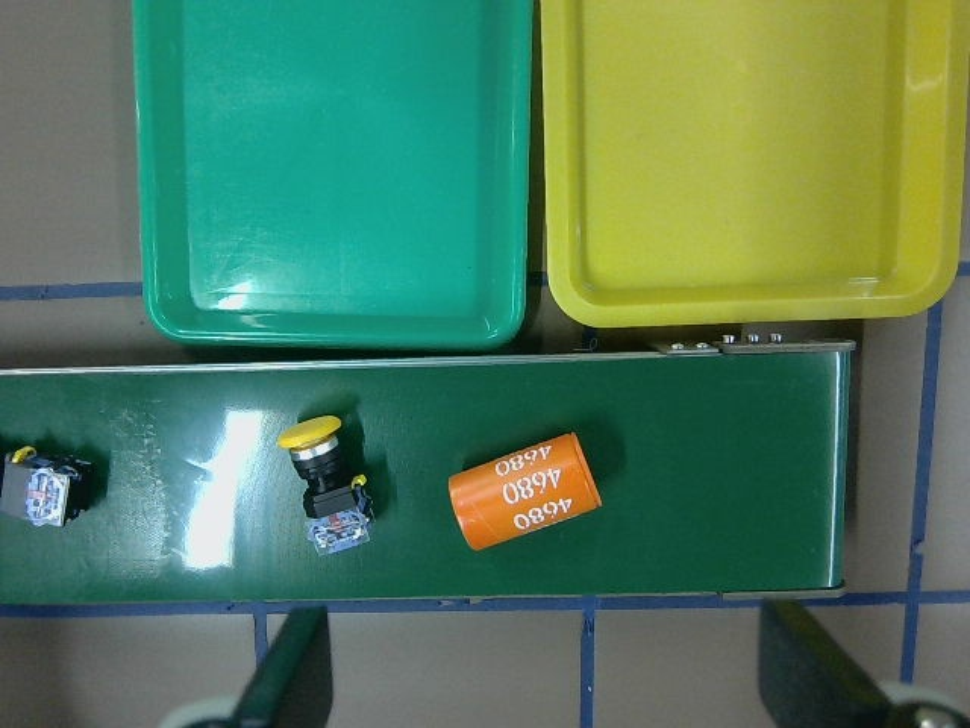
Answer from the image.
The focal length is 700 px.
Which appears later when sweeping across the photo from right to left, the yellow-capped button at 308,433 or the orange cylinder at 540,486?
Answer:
the yellow-capped button
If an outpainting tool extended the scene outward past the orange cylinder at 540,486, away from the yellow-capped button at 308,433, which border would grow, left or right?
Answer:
right
